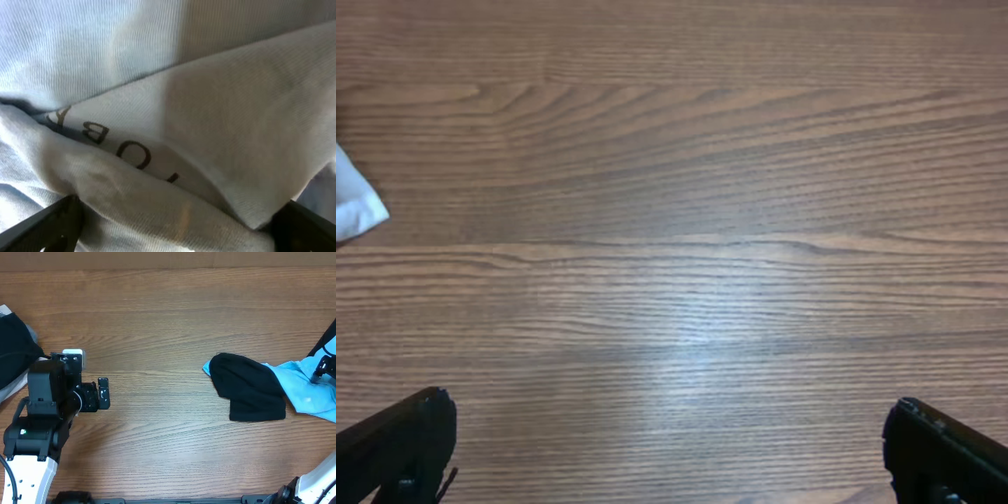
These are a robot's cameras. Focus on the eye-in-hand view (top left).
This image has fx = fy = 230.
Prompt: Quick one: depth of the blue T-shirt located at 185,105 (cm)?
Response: Close to 8.6 cm.

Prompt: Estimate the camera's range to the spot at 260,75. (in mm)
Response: Roughly 79 mm from the viewpoint.

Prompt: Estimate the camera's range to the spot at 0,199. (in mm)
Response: Approximately 113 mm.

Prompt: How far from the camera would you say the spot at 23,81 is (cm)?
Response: Estimated at 9.7 cm.

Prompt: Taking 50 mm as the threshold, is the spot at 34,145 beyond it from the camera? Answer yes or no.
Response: yes

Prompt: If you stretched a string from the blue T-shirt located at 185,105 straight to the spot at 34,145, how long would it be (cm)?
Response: Around 6.4 cm, point to point.

